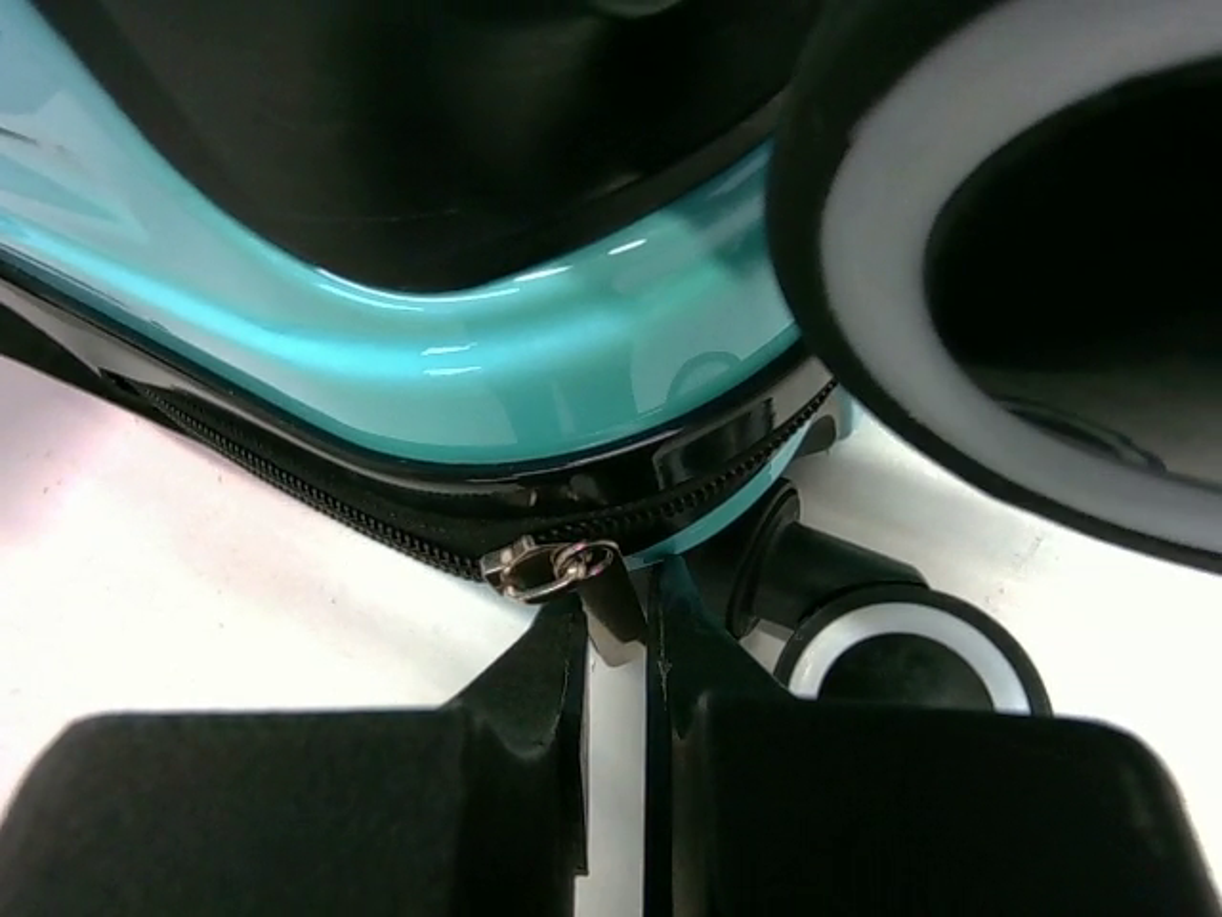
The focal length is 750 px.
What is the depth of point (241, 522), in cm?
26.9
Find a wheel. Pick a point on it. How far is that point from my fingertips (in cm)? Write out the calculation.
Where the fingertips would meet: pixel (608, 587), depth ≈ 14.9 cm
Wheel: pixel (913, 660), depth ≈ 15.3 cm
Forward = object depth - fingertip depth = 15.3 - 14.9 = 0.4 cm
Right of the fingertips ≈ 6.3 cm
Down from the fingertips ≈ 1.6 cm
Straight-line distance = √(forward² + right² + down²) = √(0.4² + 6.3² + 1.6²) = 6.5 cm
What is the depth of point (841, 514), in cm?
21.1
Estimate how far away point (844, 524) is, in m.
0.210
